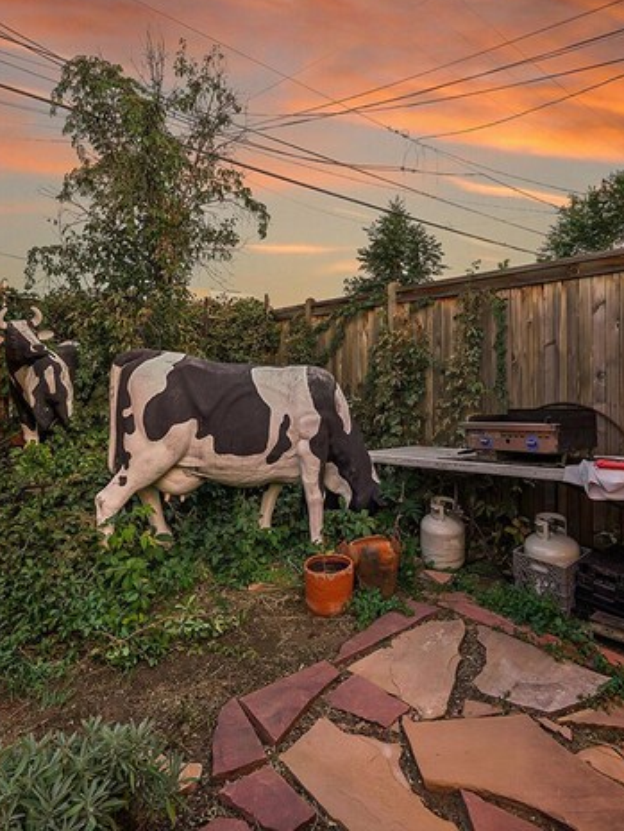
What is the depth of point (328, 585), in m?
2.86
